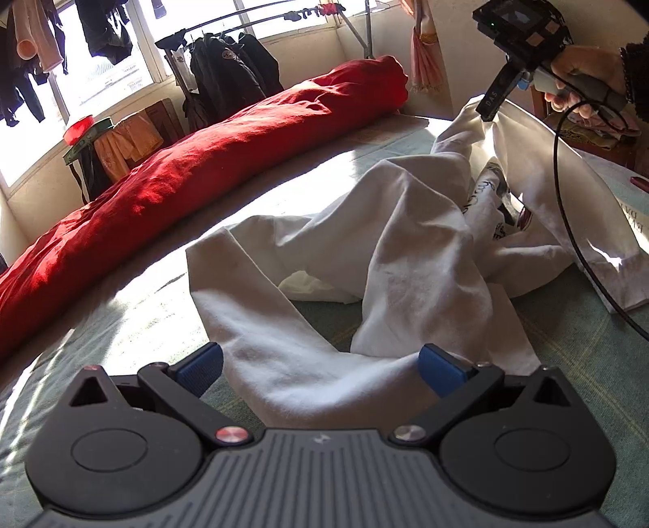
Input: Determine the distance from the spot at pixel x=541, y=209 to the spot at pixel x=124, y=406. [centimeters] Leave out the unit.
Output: 33.1
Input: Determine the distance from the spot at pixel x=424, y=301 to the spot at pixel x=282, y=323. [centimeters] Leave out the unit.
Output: 10.7
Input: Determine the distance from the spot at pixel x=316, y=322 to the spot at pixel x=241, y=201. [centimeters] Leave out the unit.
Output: 38.6
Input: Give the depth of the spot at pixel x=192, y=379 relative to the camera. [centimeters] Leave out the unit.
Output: 10.7
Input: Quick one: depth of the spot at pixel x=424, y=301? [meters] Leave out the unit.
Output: 0.175
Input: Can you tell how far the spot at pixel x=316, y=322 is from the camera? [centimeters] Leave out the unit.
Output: 25.9
